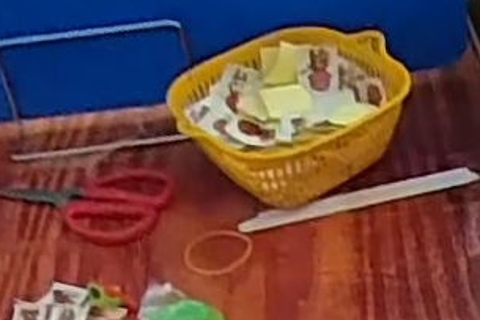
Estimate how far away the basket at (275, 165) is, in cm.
68.9
